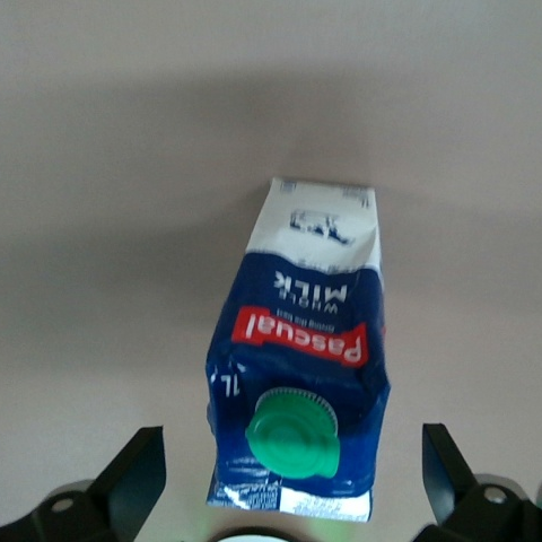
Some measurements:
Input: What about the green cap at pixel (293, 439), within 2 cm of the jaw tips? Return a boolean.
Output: True
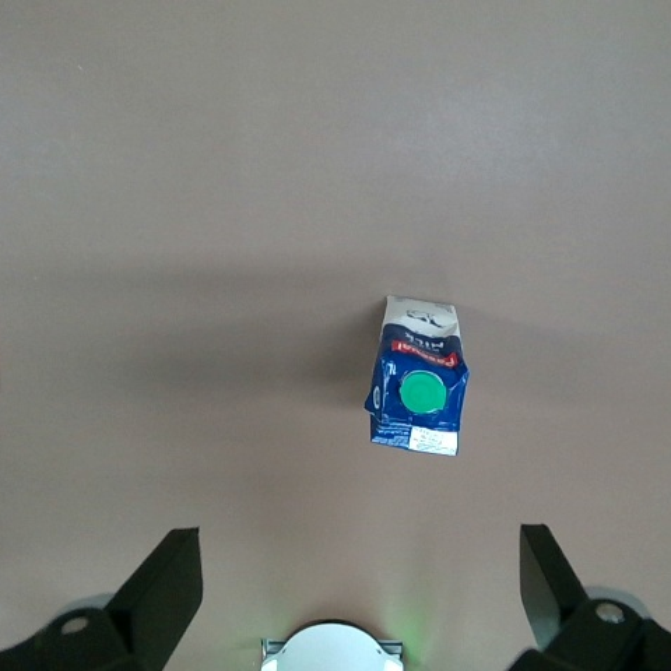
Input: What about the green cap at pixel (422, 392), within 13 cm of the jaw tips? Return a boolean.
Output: False
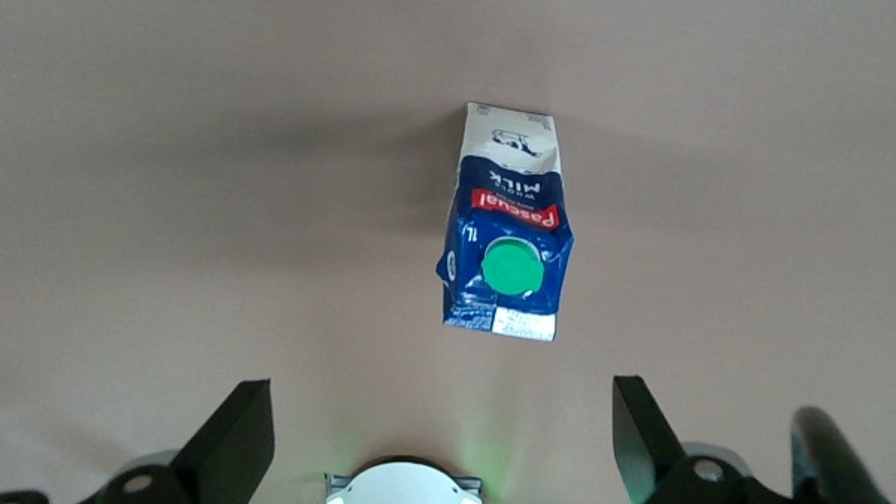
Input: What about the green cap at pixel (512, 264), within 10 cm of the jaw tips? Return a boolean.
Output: False
